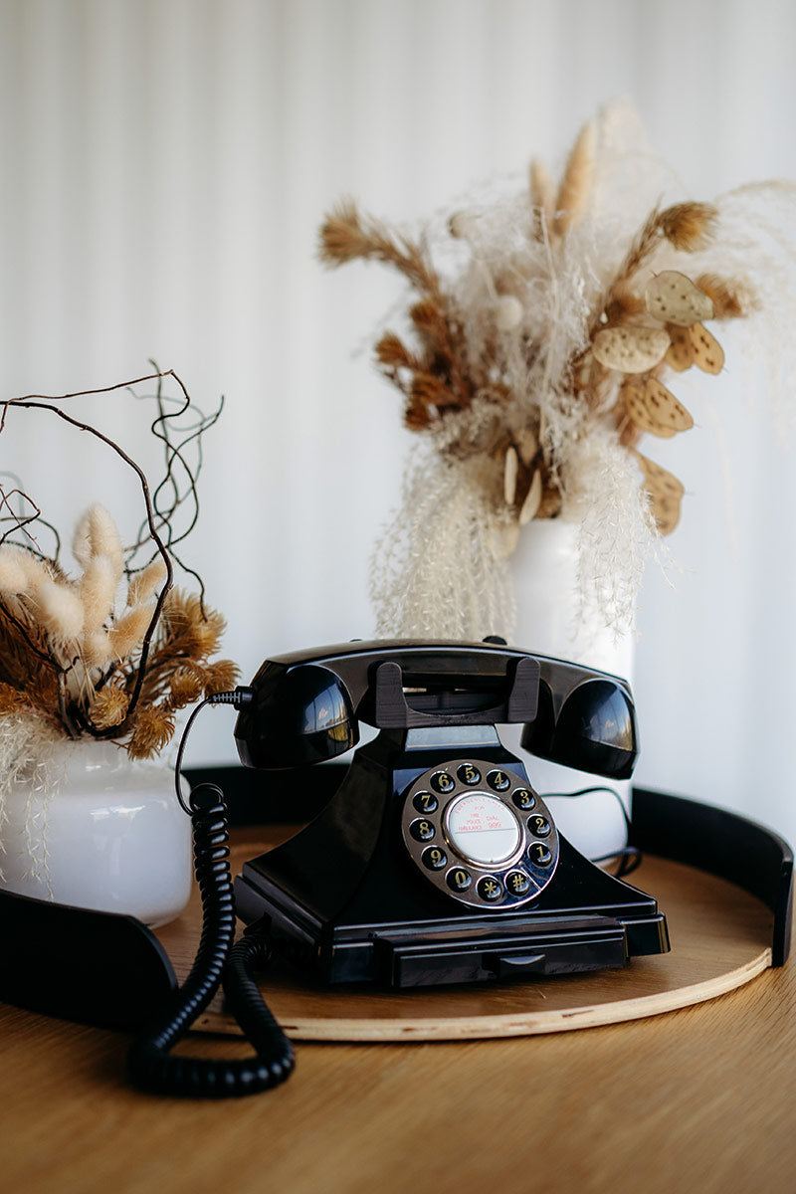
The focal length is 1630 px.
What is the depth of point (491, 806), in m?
0.846
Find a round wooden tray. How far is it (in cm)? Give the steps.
Pixel: (534, 1004)
Edges: (177, 975), (769, 951)
Apparent span = √((769 - 177)² + (975 - 951)²) = 592 px
Actual span ≈ 29.3 cm
Depth = focal length × actual span / apparent span = 1630 × 29.3 / 592 = 80.7 cm
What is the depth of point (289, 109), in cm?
139.3
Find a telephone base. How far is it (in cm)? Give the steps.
Pixel: (450, 942)
Edges: (239, 913), (669, 945)
Apparent span = √((669 - 239)² + (945 - 913)²) = 431 px
Actual span ≈ 21.1 cm
Depth = focal length × actual span / apparent span = 1630 × 21.1 / 431 = 79.8 cm
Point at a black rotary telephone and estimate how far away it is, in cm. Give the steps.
Pixel: (405, 841)
Edges: (127, 1061), (624, 688)
Apparent span = √((624 - 127)² + (1061 - 688)²) = 621 px
Actual span ≈ 31.6 cm
Depth = focal length × actual span / apparent span = 1630 × 31.6 / 621 = 82.9 cm
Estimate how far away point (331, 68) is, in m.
1.393
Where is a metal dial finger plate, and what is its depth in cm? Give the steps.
Pixel: (480, 834)
Edges: (414, 781), (545, 886)
Apparent span = √((545 - 414)² + (886 - 781)²) = 168 px
Actual span ≈ 8.6 cm
Depth = focal length × actual span / apparent span = 1630 × 8.6 / 168 = 83.4 cm
